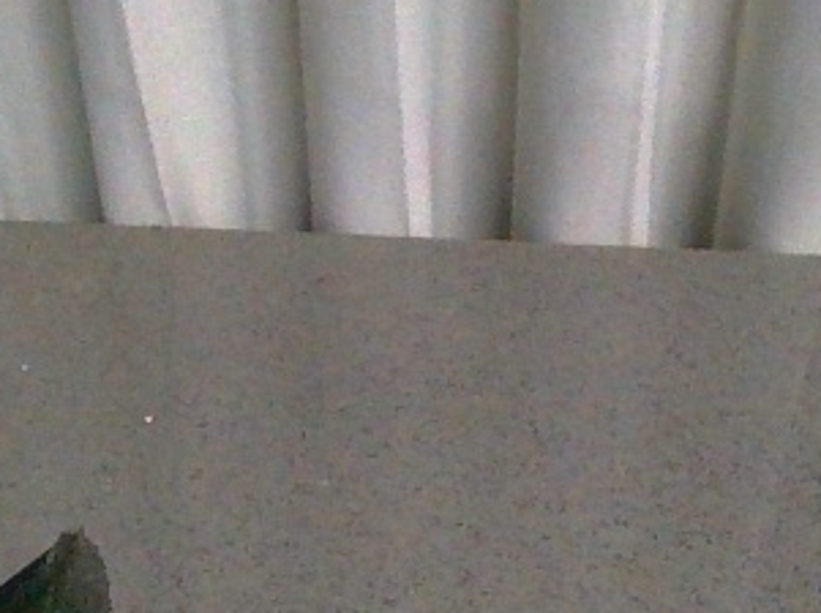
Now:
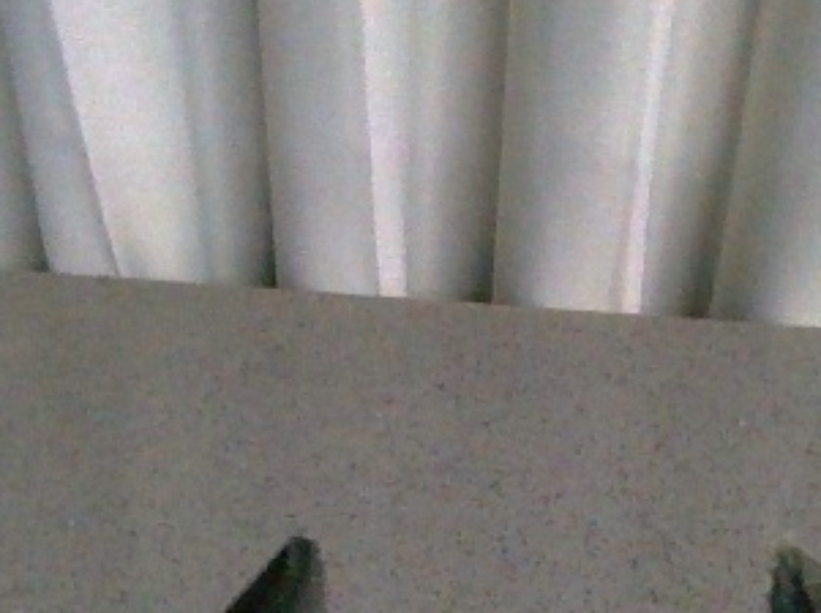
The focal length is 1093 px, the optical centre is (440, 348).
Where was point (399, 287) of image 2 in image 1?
[427, 224]
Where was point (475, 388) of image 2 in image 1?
[501, 308]
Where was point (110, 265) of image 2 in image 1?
[162, 214]
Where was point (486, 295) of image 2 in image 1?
[507, 230]
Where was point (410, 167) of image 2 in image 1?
[435, 115]
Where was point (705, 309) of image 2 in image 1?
[708, 235]
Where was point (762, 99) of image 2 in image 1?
[753, 41]
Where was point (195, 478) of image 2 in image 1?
[254, 383]
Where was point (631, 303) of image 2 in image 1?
[640, 233]
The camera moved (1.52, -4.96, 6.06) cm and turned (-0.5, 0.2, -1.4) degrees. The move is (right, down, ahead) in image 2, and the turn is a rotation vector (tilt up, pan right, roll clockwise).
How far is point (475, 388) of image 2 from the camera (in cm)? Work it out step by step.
In image 1: (501, 308)
Lens distortion: small
Corrected for the turn = (501, 308) rotated by (0.5, -0.2, 1.4) degrees = (498, 300)
Disparity in y = 300 − 388 = -88 px
Pixels from centre = 300 − 348 = -48 px
Depth = (focal length × move down − pixels from centre × move ahead) / disparity = (1093 × (-4.96) − (-48) × 6.06) / (-88) = (-5421.28 − (-290.88)) / (-88) = -5130.4 / (-88) = 58.3 cm
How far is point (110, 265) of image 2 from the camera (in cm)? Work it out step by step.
In image 1: (162, 214)
Lens distortion: small
Corrected for the turn = (162, 214) rotated by (0.5, -0.2, 1.4) degrees = (161, 197)
Disparity in y = 197 − 265 = -68 px
Pixels from centre = 197 − 348 = -151 px
Depth = (focal length × move down − pixels from centre × move ahead) / disparity = (1093 × (-4.96) − (-151) × 6.06) / (-68) = (-5421.28 − (-915.06)) / (-68) = -4506.22 / (-68) = 66.3 cm
